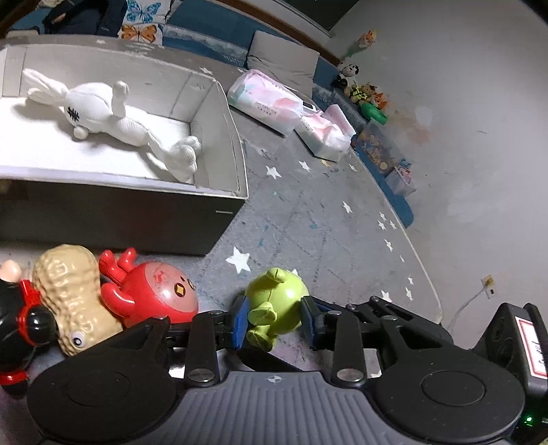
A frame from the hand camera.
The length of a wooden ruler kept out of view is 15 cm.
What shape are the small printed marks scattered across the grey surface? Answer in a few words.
Five-pointed stars
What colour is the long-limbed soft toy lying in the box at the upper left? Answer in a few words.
White
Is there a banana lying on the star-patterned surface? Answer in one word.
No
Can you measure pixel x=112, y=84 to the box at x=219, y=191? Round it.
20 centimetres
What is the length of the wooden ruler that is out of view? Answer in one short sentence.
The wooden ruler is 15 cm long.
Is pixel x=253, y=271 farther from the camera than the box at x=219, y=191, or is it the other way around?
pixel x=253, y=271
